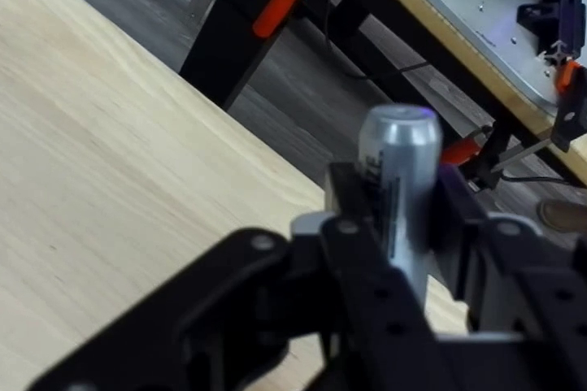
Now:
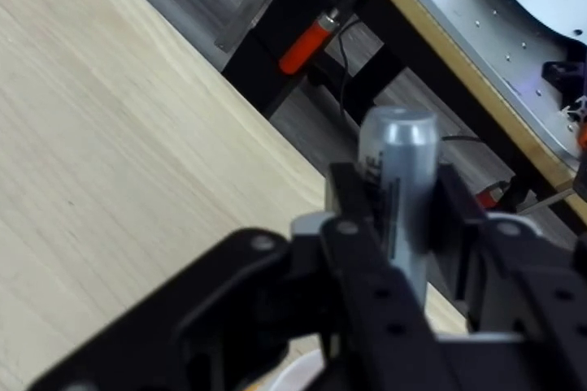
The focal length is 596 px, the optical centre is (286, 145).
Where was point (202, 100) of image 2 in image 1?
[170, 114]
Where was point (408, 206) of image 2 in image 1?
moved
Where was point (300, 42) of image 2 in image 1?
[272, 5]
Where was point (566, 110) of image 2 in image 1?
[542, 55]
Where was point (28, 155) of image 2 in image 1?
[4, 206]
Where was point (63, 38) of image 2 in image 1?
[21, 73]
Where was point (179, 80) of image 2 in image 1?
[145, 96]
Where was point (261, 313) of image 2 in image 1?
on the gripper
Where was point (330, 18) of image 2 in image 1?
out of view
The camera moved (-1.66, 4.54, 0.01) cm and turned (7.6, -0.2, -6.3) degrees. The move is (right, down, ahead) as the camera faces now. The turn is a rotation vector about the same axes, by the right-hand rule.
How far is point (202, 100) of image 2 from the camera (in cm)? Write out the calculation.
Match in image 1: (170, 114)
Lens distortion: small
Corrected for the turn = (170, 114) rotated by (-7.6, 0.2, 6.3) degrees = (172, 181)
Parallax in y = 181 - 100 = 81 px
Pixels from centre = 181 - 145 = 36 px
Depth = (focal length · move down - pixels from centre · move ahead) / parallax = (596 · 4.54 - 36 · 0.01) / 81 = (2705.84 - 0.36) / 81 = 2705.48 / 81 = 33.4 cm
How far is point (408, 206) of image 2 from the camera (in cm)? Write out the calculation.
Match in image 1: it moved, so can't triangulate
Depth ≈ 15.9 cm
